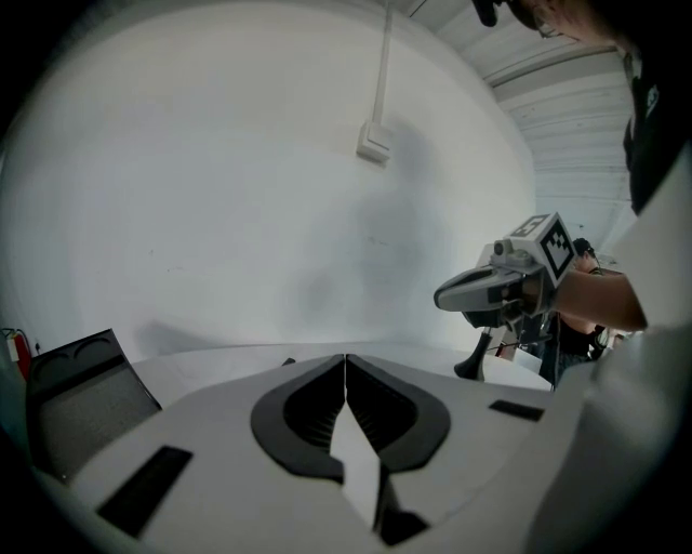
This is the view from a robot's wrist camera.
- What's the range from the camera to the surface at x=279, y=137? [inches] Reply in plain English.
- The z-distance from the camera to the surface at x=279, y=137 is 12.1 inches.
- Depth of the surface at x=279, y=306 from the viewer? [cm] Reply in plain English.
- The depth of the surface at x=279, y=306 is 39.4 centimeters.
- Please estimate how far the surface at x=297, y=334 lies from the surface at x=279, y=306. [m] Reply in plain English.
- The 3D distance between the surface at x=297, y=334 and the surface at x=279, y=306 comes to 0.097 meters.
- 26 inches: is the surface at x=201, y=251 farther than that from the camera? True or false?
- false
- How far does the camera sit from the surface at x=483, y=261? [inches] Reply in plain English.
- The surface at x=483, y=261 sits 12.8 inches from the camera.
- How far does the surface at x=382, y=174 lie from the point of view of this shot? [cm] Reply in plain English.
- Relative to the camera, the surface at x=382, y=174 sits at a depth of 41.4 centimeters.
